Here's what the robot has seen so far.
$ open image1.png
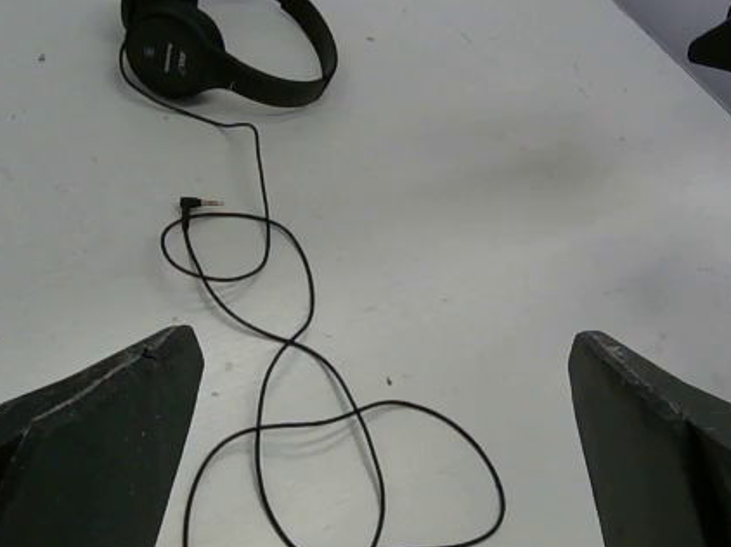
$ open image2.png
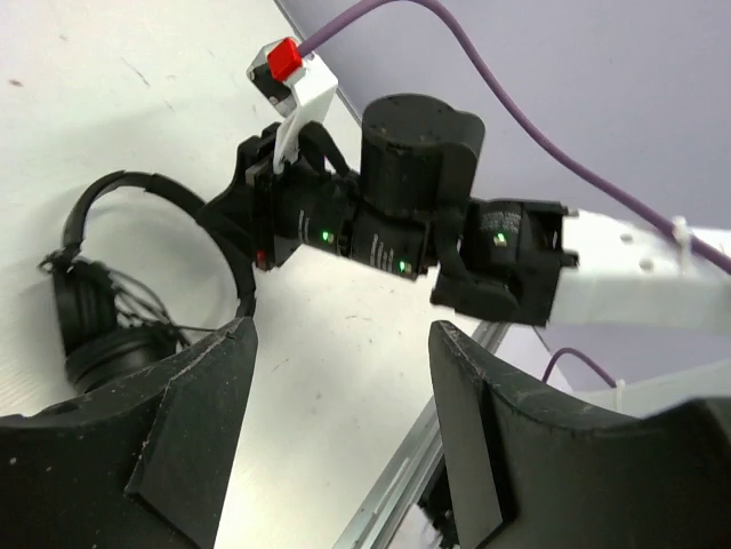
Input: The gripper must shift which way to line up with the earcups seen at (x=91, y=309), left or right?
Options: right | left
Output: left
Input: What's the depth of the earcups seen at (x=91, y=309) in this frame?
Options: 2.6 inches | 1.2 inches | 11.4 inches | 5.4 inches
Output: 11.4 inches
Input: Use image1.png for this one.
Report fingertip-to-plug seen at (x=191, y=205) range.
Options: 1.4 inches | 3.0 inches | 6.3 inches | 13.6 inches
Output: 13.6 inches
